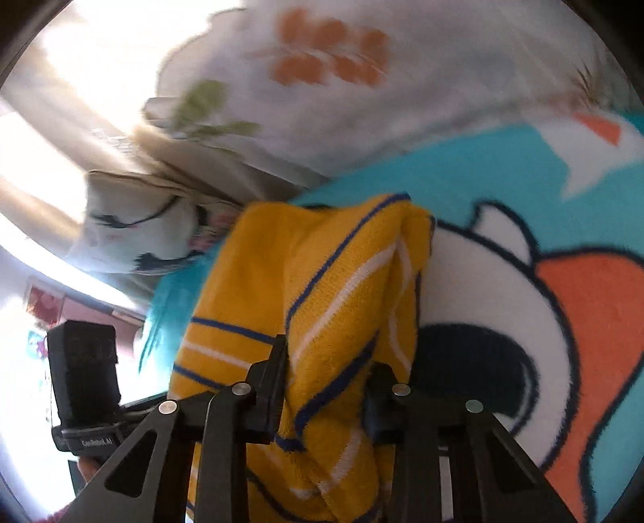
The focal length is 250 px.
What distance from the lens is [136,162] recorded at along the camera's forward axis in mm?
239

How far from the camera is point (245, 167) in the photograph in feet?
0.936

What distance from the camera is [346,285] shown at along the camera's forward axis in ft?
0.313

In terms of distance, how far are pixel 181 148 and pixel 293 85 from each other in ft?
0.636

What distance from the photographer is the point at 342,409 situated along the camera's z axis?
0.269ft

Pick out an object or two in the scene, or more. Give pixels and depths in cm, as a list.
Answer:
- garment (322,281): 10.5 cm

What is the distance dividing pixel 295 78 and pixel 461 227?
0.142 meters

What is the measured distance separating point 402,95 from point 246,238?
17.1 centimetres

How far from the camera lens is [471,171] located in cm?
13.8

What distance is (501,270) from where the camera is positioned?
111mm

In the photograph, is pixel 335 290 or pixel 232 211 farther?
pixel 232 211

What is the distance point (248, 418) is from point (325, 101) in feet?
0.590

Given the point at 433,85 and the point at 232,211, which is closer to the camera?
the point at 433,85

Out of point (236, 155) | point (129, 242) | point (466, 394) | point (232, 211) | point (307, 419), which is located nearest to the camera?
point (307, 419)

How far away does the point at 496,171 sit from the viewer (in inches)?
4.90

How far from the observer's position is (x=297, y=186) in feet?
0.937

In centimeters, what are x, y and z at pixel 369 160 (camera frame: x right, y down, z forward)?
(4.5, -10.1, 19.6)

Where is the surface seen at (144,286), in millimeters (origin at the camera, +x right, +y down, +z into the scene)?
(-509, 30, 601)
